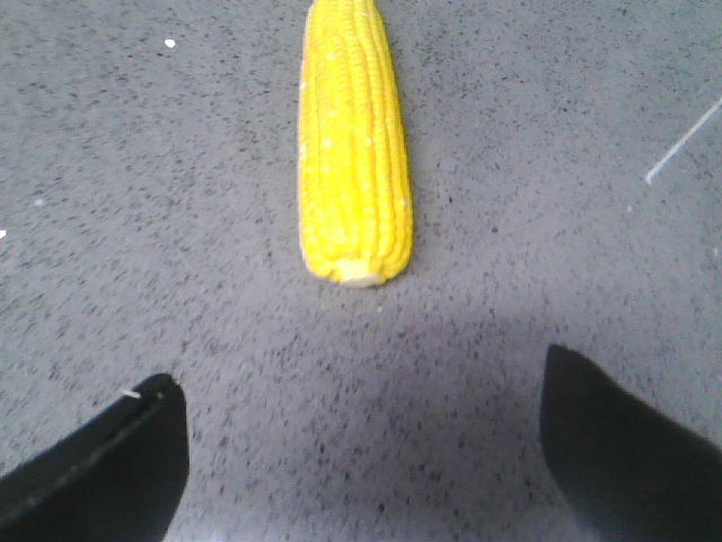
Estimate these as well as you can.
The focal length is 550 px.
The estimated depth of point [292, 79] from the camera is 31cm.
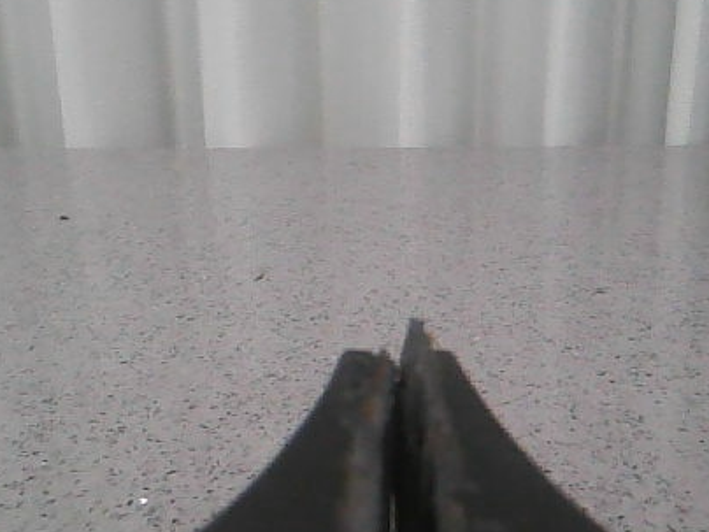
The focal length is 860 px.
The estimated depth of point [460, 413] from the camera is 10cm.
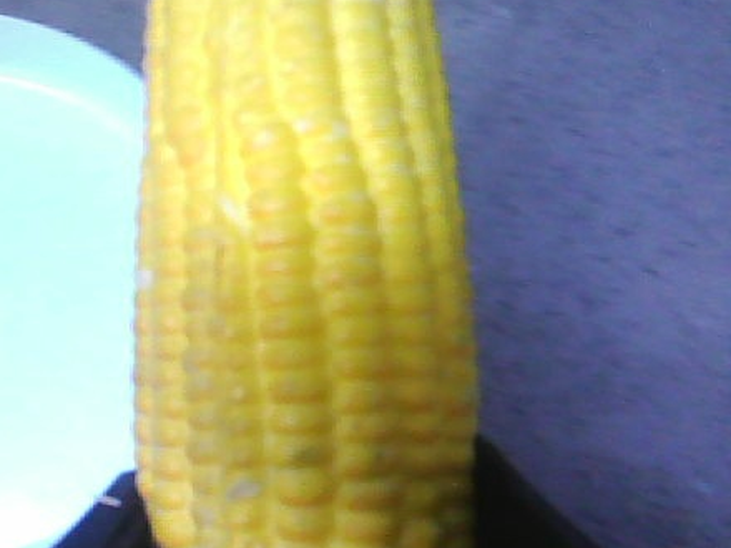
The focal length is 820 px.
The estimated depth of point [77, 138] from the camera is 27cm.
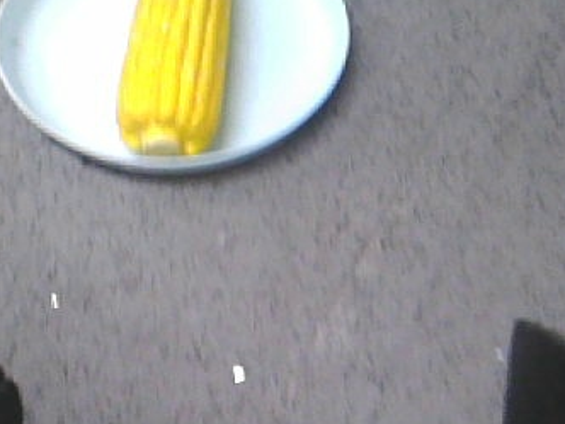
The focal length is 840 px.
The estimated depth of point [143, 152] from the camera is 39cm.
